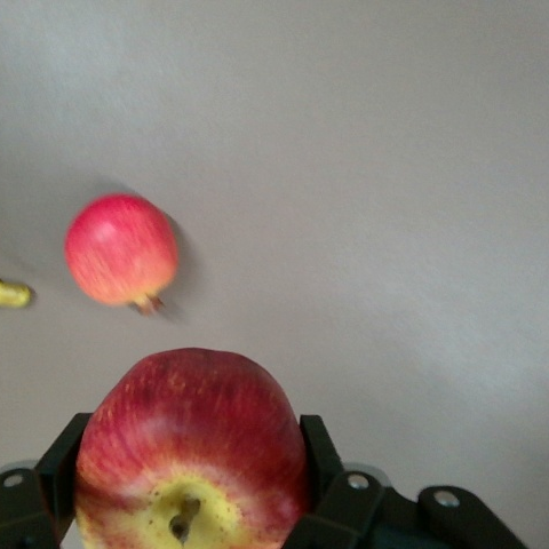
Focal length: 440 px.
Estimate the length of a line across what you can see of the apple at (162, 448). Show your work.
Real size ≈ 6.5 cm
Edge pixels: (79, 448), (304, 448)
Size in pixels = 304 - 79 = 225 px
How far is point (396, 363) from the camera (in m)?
0.362
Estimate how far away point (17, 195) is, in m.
0.352
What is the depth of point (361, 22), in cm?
32.3
